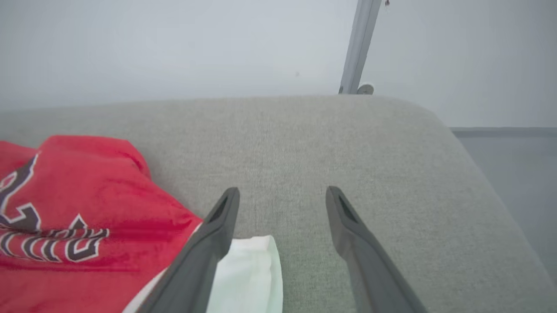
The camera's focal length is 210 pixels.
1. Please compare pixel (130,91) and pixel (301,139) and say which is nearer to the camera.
pixel (301,139)
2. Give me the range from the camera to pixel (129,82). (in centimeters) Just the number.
45.7
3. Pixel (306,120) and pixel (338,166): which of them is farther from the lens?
pixel (306,120)
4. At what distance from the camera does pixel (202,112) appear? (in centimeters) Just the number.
31.7
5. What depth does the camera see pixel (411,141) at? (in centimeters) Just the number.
28.9
